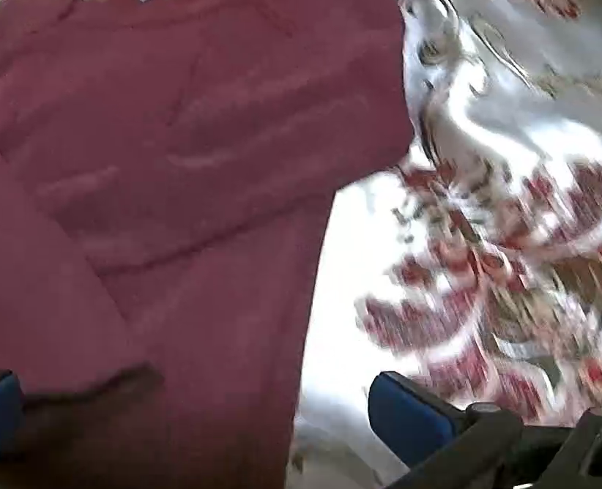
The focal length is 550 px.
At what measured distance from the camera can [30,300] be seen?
235 mm

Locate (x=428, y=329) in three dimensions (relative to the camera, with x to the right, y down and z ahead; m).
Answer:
(0.053, 0.035, 0.220)

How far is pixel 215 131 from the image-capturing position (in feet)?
1.00

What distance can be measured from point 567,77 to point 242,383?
0.26 m

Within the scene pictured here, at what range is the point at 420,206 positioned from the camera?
0.886ft

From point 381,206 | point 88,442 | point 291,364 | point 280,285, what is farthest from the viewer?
point 381,206

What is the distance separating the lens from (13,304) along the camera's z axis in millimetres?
233

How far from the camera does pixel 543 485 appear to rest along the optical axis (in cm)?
6.7

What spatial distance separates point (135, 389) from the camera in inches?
7.95

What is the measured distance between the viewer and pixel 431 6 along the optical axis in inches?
12.72

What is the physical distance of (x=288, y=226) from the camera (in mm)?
267

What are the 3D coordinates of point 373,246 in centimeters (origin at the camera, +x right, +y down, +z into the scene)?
(3.4, 0.1, 25.6)

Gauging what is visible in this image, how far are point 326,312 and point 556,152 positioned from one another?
0.14 meters

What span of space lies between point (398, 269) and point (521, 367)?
7.2 centimetres

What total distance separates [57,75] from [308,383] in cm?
29.1

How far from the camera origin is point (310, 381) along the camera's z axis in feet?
0.69

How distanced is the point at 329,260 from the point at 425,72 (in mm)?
148

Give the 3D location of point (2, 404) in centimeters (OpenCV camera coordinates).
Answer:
(-6.3, 3.5, 10.1)

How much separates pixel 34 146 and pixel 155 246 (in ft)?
0.42

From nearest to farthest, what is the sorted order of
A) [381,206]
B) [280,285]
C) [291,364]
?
1. [291,364]
2. [280,285]
3. [381,206]

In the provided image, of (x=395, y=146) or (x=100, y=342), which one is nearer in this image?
(x=100, y=342)

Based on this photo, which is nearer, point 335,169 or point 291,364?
point 291,364
